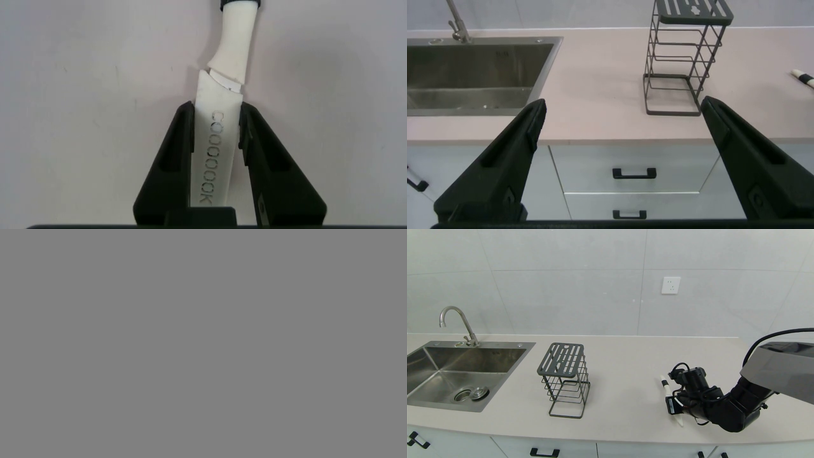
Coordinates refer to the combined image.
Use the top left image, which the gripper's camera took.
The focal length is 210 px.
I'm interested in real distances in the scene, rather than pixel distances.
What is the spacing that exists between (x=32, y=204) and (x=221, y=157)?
0.124 meters

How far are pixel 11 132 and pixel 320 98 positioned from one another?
7.47 inches

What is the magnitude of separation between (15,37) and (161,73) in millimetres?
91

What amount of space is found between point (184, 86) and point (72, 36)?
74 mm

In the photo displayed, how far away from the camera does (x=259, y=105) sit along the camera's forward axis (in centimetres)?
12.3

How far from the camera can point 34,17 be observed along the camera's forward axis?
0.122 metres

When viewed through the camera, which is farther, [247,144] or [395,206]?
[395,206]

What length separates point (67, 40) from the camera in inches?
4.82

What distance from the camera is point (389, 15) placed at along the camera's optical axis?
118 millimetres

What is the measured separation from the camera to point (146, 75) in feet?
0.402

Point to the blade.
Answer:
[218,146]

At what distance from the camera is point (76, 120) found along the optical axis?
0.125m

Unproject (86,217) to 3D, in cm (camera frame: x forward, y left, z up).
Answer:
(13.2, 7.4, -6.5)

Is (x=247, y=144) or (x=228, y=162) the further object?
(x=228, y=162)

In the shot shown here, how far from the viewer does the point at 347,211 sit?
0.422 ft

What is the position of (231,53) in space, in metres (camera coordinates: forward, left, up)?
(0.114, -0.017, 0.035)

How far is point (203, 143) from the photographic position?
121 mm
